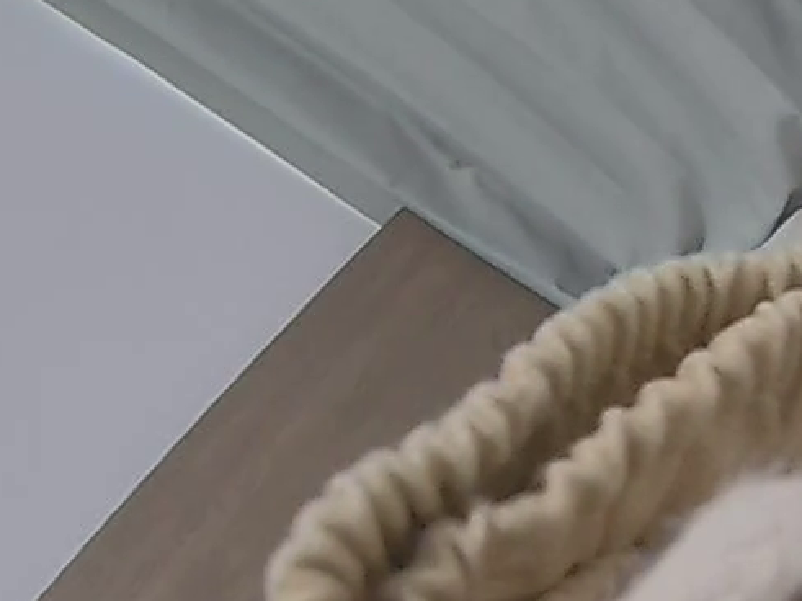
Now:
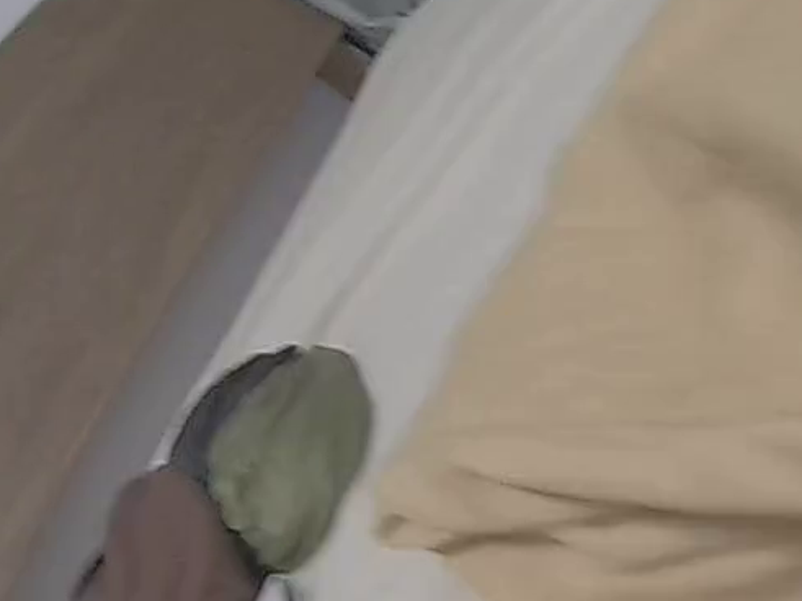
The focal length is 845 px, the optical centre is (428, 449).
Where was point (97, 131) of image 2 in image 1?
[367, 429]
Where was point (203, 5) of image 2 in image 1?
[462, 307]
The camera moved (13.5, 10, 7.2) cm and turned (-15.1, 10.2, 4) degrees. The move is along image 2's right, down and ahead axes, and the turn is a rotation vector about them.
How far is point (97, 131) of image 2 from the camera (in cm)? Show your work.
In image 1: (367, 429)
Lens distortion: too large to triangulate
Depth by eye ~ 104.8 cm
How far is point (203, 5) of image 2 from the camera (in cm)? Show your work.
In image 1: (462, 307)
Lens distortion: too large to triangulate
Depth by eye ~ 117.7 cm
